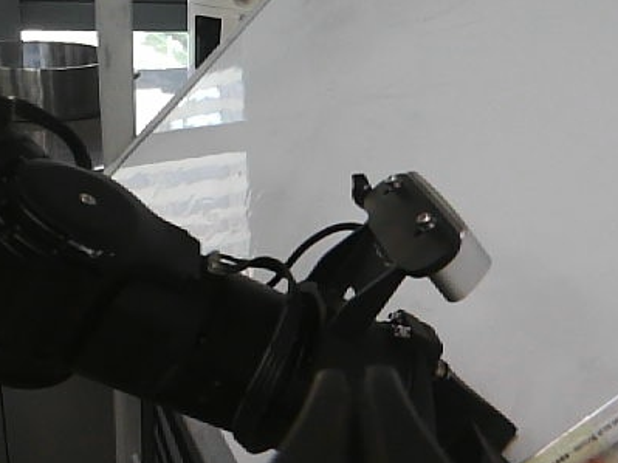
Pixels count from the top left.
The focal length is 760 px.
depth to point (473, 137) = 50.6 centimetres
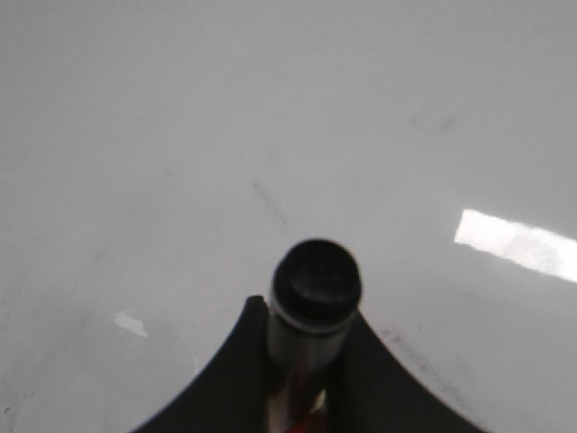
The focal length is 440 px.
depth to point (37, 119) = 29.5 centimetres
